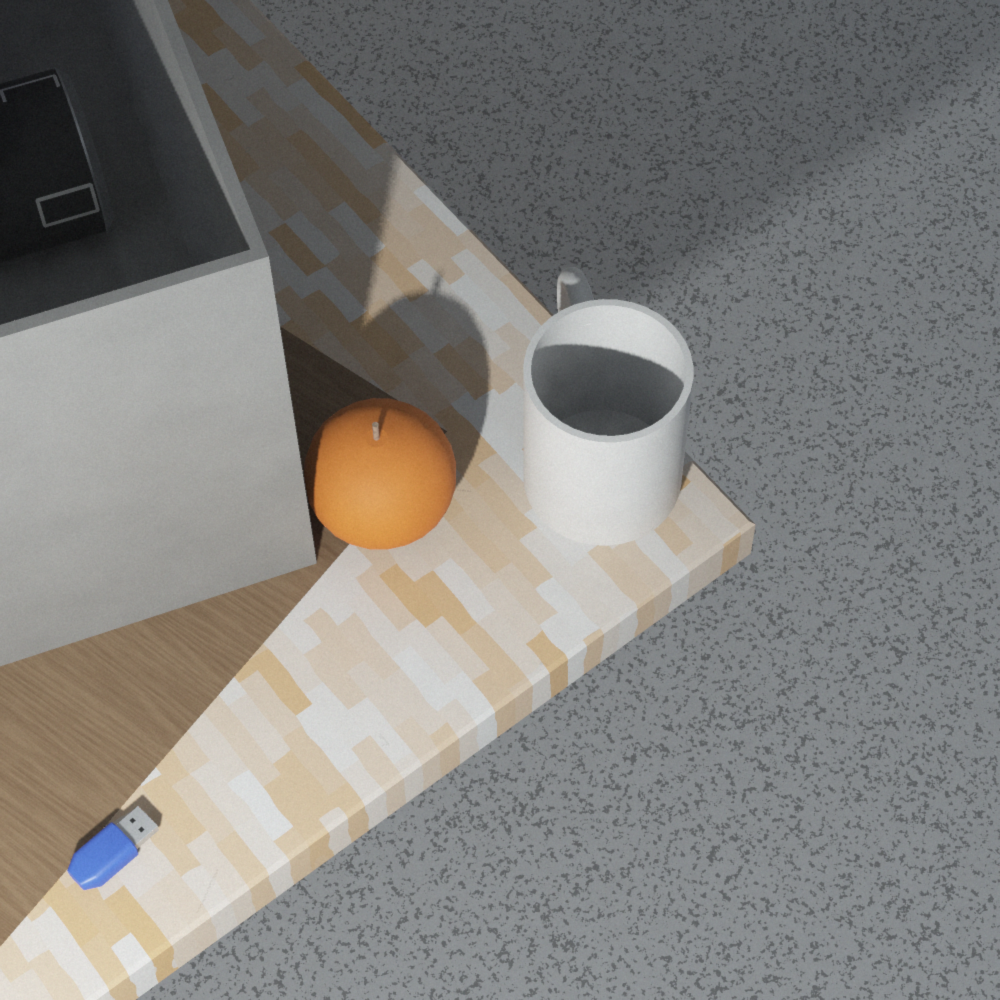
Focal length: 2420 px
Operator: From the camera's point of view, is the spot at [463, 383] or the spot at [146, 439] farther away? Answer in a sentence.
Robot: My answer is the spot at [463, 383].
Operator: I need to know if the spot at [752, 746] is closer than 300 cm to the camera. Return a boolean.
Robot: true
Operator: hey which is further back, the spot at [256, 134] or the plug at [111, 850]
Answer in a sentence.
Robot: The farther one is the spot at [256, 134].
